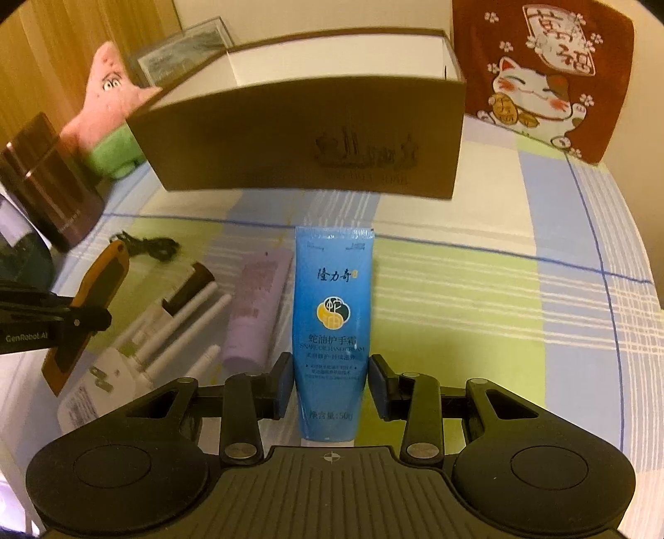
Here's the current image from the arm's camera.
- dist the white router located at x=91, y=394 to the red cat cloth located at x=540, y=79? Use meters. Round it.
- 0.54 m
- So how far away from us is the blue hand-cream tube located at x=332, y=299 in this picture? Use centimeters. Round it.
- 14 cm
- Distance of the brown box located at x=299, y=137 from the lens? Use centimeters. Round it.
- 25 cm
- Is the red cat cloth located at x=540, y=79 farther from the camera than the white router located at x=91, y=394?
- yes
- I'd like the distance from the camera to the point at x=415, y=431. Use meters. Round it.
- 0.07 m
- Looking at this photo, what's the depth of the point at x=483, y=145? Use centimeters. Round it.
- 31 cm
